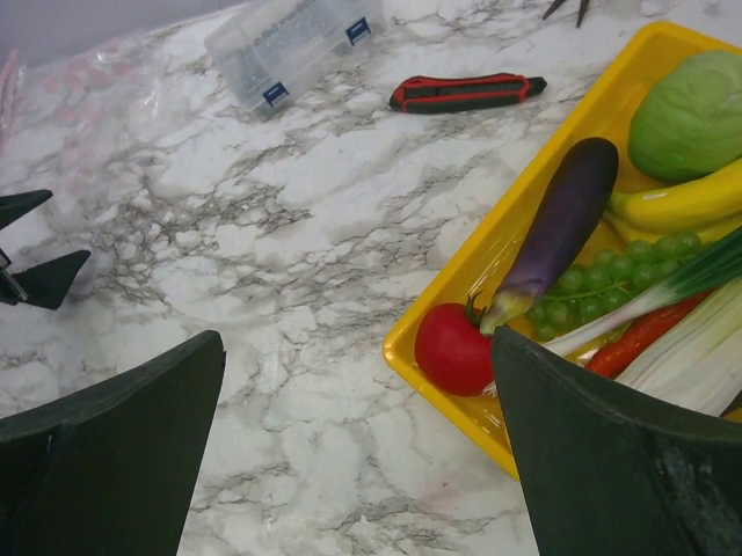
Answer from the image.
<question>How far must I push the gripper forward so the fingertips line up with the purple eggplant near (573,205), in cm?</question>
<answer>About 19.5 cm along the axis.</answer>
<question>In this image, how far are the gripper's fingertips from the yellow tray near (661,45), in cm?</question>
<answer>40.7 cm away.</answer>
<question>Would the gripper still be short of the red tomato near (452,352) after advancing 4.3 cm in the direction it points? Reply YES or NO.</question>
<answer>YES.</answer>
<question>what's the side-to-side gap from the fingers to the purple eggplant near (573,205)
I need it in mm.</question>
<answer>166 mm to the right to line up with the purple eggplant near (573,205).</answer>
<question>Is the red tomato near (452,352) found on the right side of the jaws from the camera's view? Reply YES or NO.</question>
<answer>YES.</answer>
